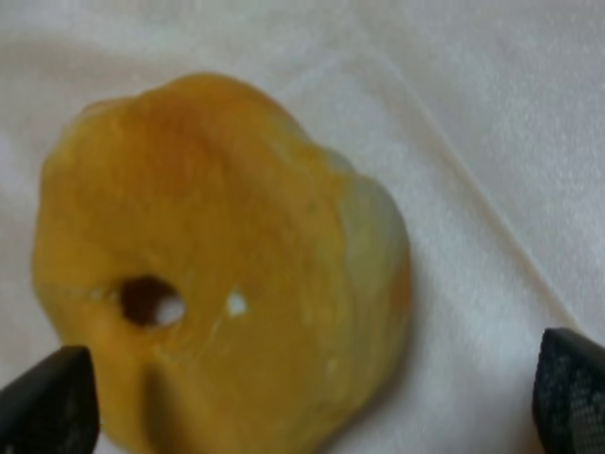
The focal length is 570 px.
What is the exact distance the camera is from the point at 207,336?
0.134 m

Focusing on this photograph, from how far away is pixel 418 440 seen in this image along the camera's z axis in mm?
181

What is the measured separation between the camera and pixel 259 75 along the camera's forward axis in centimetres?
16.9

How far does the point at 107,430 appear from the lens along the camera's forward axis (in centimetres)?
16.2

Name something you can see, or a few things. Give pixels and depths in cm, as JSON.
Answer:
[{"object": "doughnut", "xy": [218, 266], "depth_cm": 12.8}]

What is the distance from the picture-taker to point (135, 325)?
0.507 ft

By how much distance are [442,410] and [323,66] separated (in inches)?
4.35

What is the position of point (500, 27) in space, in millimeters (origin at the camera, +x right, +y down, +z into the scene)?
(55, -57, 165)

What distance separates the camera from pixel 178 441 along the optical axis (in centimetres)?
14.5

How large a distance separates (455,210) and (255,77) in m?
0.071

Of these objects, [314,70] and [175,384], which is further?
[314,70]

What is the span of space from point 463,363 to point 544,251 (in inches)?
1.63

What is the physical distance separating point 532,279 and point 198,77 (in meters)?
0.112

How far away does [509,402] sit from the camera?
17.8 centimetres

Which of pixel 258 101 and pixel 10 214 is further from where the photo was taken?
pixel 10 214

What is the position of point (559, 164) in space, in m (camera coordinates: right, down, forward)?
(0.074, -0.018, 0.168)

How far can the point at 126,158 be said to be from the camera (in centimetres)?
13.6
